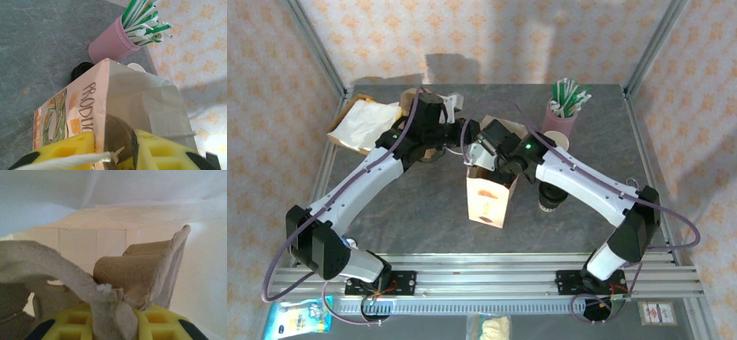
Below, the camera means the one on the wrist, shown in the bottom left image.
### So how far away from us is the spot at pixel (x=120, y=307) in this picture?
5.5 centimetres

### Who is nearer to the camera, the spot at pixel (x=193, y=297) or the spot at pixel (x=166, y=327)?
the spot at pixel (x=166, y=327)

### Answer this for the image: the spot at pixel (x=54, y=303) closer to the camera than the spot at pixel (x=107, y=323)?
no

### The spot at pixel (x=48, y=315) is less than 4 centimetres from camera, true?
no

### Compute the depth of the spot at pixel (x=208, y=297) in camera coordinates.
32.2 centimetres

